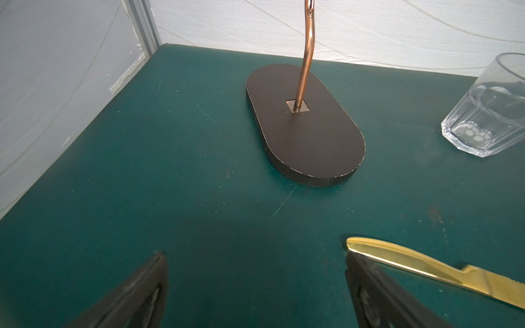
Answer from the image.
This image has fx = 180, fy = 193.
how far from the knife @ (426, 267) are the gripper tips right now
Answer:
15.6 centimeters
